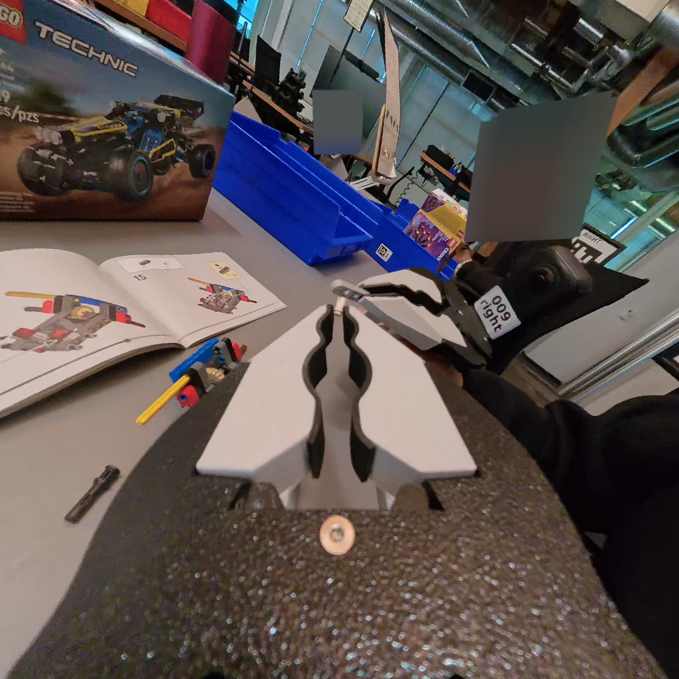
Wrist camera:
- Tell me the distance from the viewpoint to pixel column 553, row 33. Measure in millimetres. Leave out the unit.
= 3486
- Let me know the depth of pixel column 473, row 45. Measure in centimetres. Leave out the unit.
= 422
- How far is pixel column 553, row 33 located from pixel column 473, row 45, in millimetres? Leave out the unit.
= 1145
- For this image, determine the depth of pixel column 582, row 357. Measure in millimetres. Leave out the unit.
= 3357
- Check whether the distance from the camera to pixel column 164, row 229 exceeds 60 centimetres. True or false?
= false
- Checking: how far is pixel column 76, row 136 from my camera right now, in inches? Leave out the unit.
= 8
